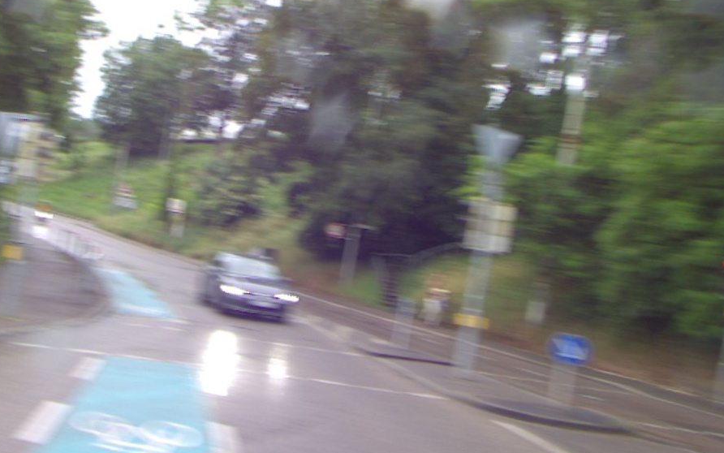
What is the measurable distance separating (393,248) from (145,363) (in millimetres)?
28435

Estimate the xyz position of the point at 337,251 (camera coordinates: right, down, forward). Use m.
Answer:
(-1.31, 1.22, 40.03)

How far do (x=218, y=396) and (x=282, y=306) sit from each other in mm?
10276

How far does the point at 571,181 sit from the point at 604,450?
16913 millimetres

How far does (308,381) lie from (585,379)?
35.1ft

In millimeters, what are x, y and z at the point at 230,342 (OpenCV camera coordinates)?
(-2357, 2005, 14125)

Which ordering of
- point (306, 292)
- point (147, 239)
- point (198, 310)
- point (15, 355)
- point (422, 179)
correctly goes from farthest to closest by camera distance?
point (147, 239), point (422, 179), point (306, 292), point (198, 310), point (15, 355)

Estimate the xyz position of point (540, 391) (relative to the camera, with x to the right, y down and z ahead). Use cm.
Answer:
(326, 297, 1539)

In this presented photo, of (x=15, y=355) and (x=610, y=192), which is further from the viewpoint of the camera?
(x=610, y=192)

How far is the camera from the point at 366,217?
35.5 metres

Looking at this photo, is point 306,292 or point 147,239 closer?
point 306,292

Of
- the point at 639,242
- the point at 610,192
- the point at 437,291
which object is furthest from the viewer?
the point at 437,291

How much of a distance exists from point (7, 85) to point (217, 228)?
31.1 m

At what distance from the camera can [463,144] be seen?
121 ft

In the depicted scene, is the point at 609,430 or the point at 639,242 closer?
the point at 609,430

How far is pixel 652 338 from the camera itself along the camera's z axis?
74.3ft

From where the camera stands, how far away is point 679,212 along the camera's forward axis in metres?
18.9

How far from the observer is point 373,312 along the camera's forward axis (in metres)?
29.3

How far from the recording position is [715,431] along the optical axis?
14395 millimetres

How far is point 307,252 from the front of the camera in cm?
4151

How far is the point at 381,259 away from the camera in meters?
38.9

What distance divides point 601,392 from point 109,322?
10.3 meters

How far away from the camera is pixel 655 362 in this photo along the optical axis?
72.1 ft
